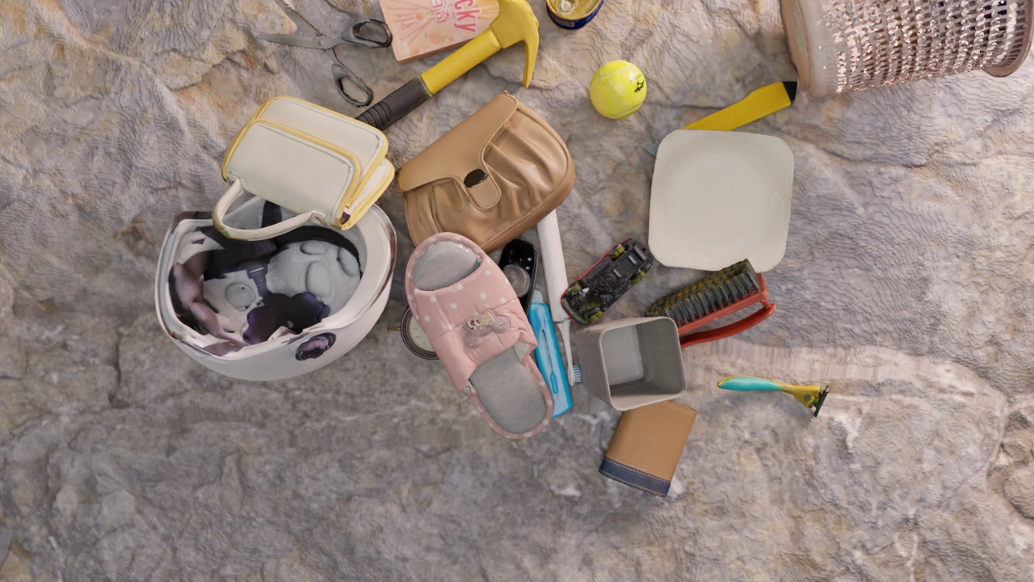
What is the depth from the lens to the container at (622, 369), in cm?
84.5
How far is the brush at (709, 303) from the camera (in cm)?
86.0
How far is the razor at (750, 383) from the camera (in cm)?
88.9
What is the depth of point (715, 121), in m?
0.870
